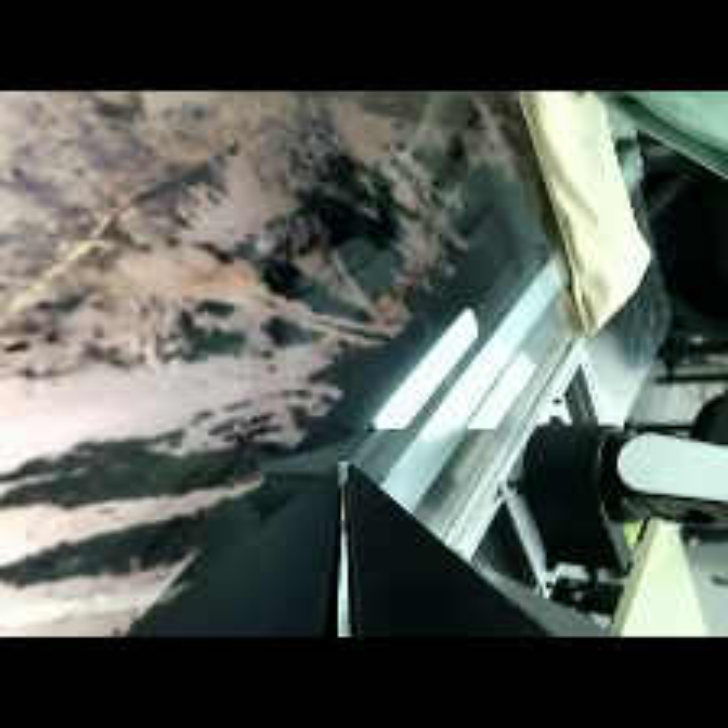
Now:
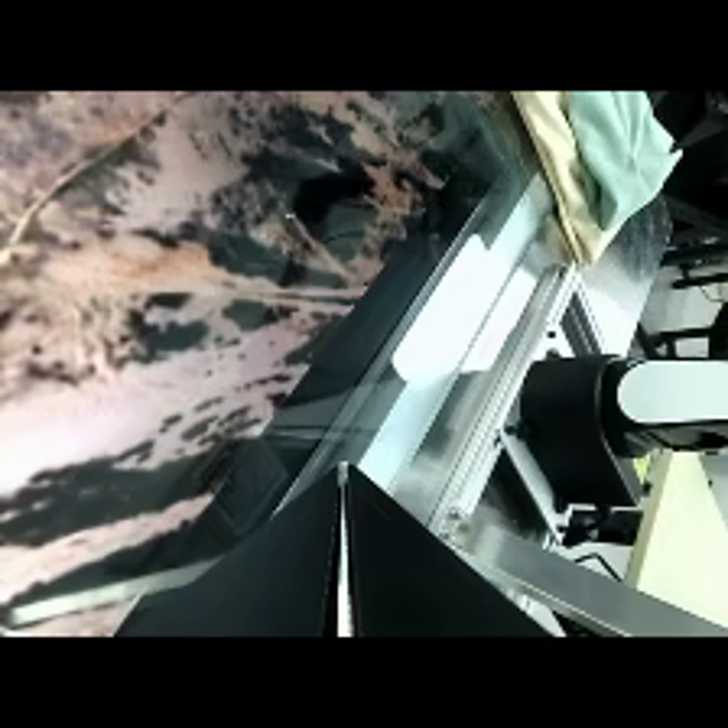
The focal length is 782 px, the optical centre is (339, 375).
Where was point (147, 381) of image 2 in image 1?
[187, 377]
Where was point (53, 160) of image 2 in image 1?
[139, 171]
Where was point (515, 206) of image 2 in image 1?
[533, 281]
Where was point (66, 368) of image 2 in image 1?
[120, 354]
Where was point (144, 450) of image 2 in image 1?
[175, 438]
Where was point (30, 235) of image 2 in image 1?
[110, 233]
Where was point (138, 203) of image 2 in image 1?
[203, 219]
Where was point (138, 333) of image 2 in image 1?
[186, 333]
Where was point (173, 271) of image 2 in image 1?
[224, 283]
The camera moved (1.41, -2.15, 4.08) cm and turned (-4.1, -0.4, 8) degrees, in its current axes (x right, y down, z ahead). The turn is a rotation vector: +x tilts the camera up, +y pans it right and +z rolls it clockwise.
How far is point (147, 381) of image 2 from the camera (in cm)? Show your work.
Same point in image 1: (187, 377)
Lens distortion: small
Without the rotation = (187, 377) rotated by (4.1, 0.4, -8) degrees = (190, 342)
Shift in x = 190 - 147 = 43 px
Pixels from centre = 190 - 339 = -149 px
Depth = (focal length · move right - pixels from centre · move ahead) / shift = (782 · 1.41 - (-149) · 4.08) / 43 = (1102.62 - (-607.92)) / 43 = 1710.54 / 43 = 39.8 cm
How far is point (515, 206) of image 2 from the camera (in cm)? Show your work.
Same point in image 1: (533, 281)
Lens distortion: small
Without the rotation = (533, 281) rotated by (4.1, 0.4, -8) degrees = (522, 197)
Shift in y = 197 - 206 = -9 px, too small to triangulate
Depth by eye ≈ 71.8 cm
